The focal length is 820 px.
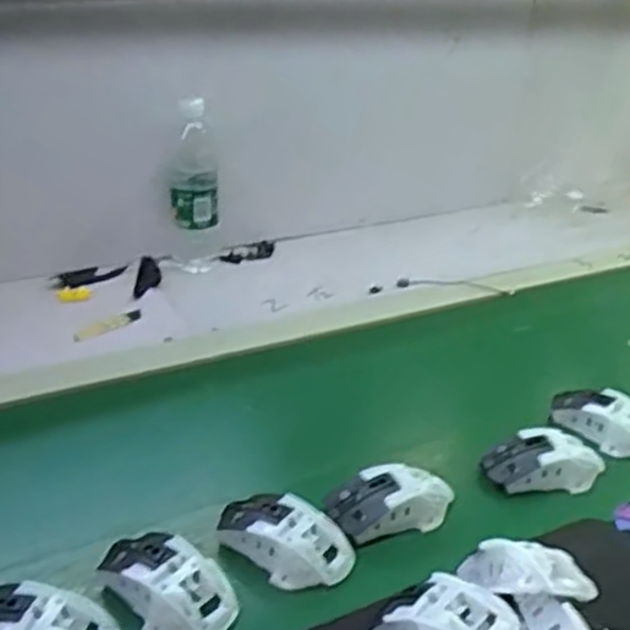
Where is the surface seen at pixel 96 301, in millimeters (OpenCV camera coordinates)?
(-264, -17, 1019)

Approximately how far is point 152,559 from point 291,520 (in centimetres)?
10.9

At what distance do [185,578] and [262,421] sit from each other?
24.9 centimetres

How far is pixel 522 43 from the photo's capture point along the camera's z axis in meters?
1.284

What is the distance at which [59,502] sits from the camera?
2.448 ft

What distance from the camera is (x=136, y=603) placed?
0.614 metres

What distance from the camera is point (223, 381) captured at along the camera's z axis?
34.31 inches

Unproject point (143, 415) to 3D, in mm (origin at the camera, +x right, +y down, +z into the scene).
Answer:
(-170, 100, 842)

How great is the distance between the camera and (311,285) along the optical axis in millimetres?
1073

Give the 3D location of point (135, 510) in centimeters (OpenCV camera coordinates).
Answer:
(-16.2, 17.7, 76.3)

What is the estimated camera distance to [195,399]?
2.799 feet

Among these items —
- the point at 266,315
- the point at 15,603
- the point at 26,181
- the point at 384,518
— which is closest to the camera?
the point at 15,603

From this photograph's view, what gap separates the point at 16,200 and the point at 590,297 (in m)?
0.844

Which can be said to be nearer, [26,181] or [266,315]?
[266,315]

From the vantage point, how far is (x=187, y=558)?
0.626 m

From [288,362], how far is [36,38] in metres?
0.515

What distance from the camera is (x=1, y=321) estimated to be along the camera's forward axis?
949 mm

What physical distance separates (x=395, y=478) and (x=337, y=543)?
0.253ft

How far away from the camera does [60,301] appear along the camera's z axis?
0.998 meters

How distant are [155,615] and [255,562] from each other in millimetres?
94

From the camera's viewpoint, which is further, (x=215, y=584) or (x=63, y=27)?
(x=63, y=27)

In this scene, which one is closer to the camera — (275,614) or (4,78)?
(275,614)

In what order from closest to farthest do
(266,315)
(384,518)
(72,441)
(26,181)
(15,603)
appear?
(15,603)
(384,518)
(72,441)
(266,315)
(26,181)
